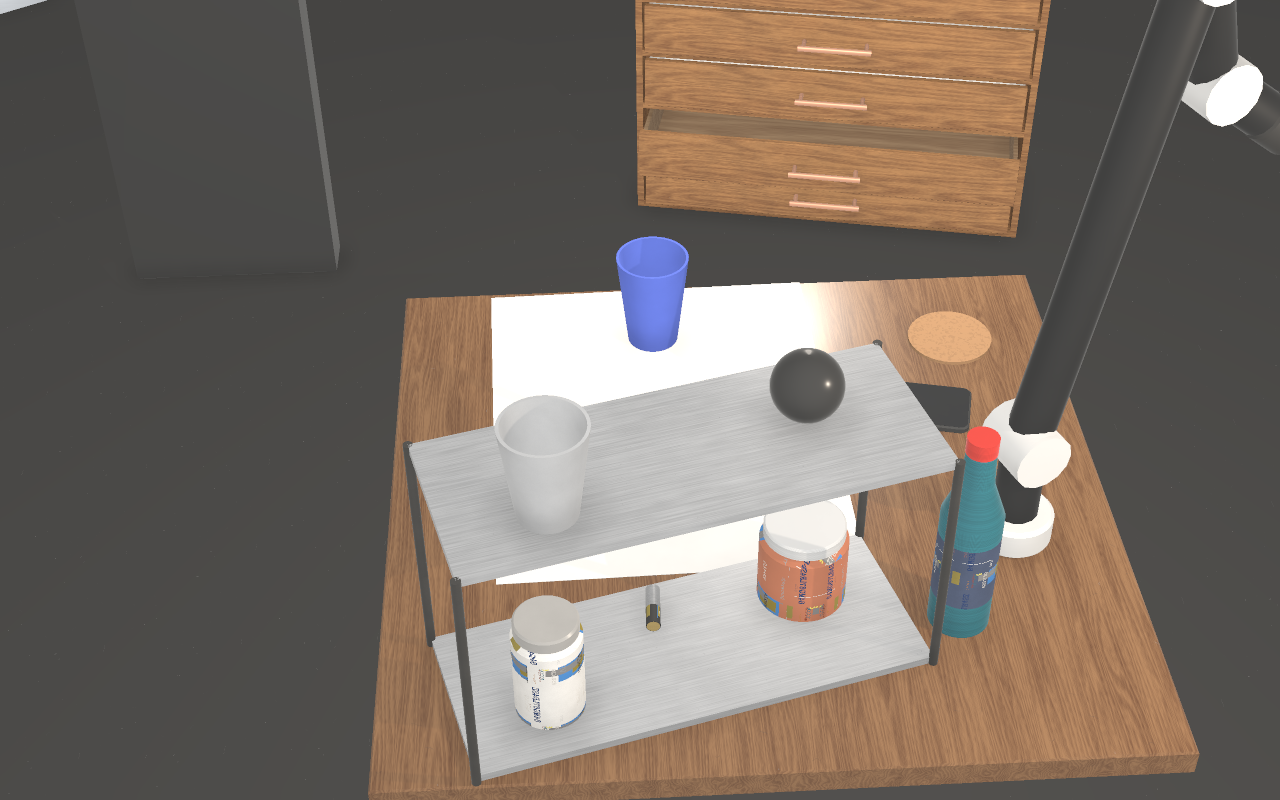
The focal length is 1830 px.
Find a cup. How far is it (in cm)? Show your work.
Location: (652, 290)
Edges: (652, 237), (652, 351)
Size in pixels = 351 − 237 = 114 px
Physical size ≈ 13.1 cm
Distance = focal length × physical size / size in pixels = 1830 × 13.1 / 114 = 210.3 cm
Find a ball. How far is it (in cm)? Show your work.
Location: (807, 385)
Edges: (769, 386), (845, 386)
Size in pixels = 845 − 769 = 76 px
Physical size ≈ 6.6 cm
Distance = focal length × physical size / size in pixels = 1830 × 6.6 / 76 = 158.9 cm
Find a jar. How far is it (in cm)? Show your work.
Location: (803, 561)
Edges: (758, 558), (847, 562)
Size in pixels = √((847 − 758)² + (562 − 558)²) = 89 px
Physical size ≈ 8.4 cm
Distance = focal length × physical size / size in pixels = 1830 × 8.4 / 89 = 172.7 cm
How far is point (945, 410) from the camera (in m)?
2.012
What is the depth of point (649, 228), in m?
3.707
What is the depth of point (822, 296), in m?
2.189
